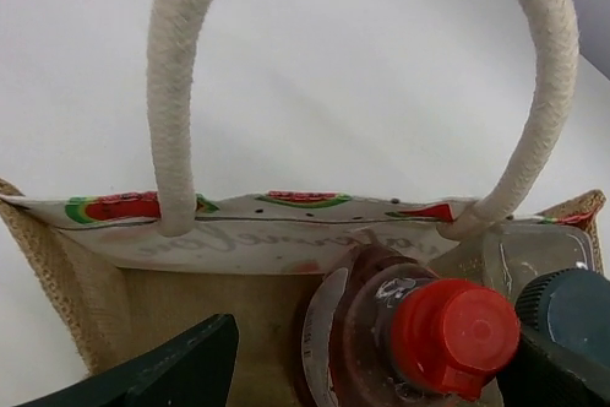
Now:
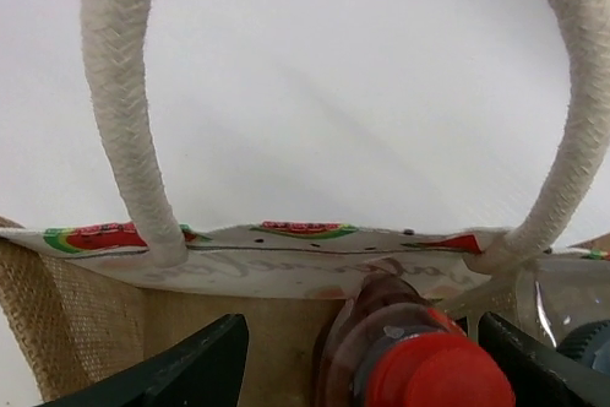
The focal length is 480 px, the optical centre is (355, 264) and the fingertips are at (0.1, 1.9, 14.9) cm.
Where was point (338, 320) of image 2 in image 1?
[322, 290]
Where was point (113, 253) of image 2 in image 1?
[121, 224]
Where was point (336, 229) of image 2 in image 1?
[333, 198]
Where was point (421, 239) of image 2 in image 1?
[405, 208]
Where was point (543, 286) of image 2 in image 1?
[506, 247]
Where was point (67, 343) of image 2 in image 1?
[85, 307]
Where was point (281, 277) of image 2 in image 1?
[264, 252]
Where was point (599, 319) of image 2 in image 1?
[551, 270]
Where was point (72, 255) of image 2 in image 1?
[83, 226]
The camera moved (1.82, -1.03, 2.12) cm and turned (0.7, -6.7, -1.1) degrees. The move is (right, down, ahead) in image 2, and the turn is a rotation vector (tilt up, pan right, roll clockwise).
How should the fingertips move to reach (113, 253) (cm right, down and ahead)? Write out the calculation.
Match in image 1: (121, 224)
Lens distortion: small
Corrected for the turn = (121, 224) rotated by (-0.7, 6.7, 1.1) degrees = (188, 228)
Disparity in x = 188 − 113 = 75 px
Pixels from centre = 188 − 355 = -167 px
Depth = (focal length × move right − pixels from centre × move ahead) ÷ disparity = (480 × 1.82 − (-167) × 2.12) ÷ 75 = (873.6 − (-354.04)) ÷ 75 = 1227.64 ÷ 75 = 16.4 cm
Right of the camera = (x − centre x) × depth ÷ focal length = (113 − 355) × 16.4 ÷ 480 = -8.3 cm
Down from the camera = (y − centre y) × depth ÷ focal length = (253 − 264) × 16.4 ÷ 480 = -0.4 cm
From the fingertips = (right, down, depth) − fingertips = (-8.3, -0.4, 16.4) − (0.1, 1.9, 14.9) = (-8.4, -2.3, 1.5) cm
Between the fingers? no
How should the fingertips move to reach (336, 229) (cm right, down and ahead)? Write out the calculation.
Match in image 1: (333, 198)
Lens distortion: small
Corrected for the turn = (333, 198) rotated by (-0.7, 6.7, 1.1) degrees = (390, 204)
Disparity in x = 390 − 336 = 54 px
Pixels from centre = 390 − 355 = 35 px
Depth = (focal length × move right − pixels from centre × move ahead) ÷ disparity = (480 × 1.82 − 35 × 2.12) ÷ 54 = (873.6 − 74.2) ÷ 54 = 799.4 ÷ 54 = 14.8 cm
Right of the camera = (x − centre x) × depth ÷ focal length = (336 − 355) × 14.8 ÷ 480 = -0.6 cm
Down from the camera = (y − centre y) × depth ÷ focal length = (229 − 264) × 14.8 ÷ 480 = -1.1 cm
From the fingertips = (right, down, depth) − fingertips = (-0.6, -1.1, 14.8) − (0.1, 1.9, 14.9) = (-0.7, -3.0, -0.1) cm
Between the fingers? no
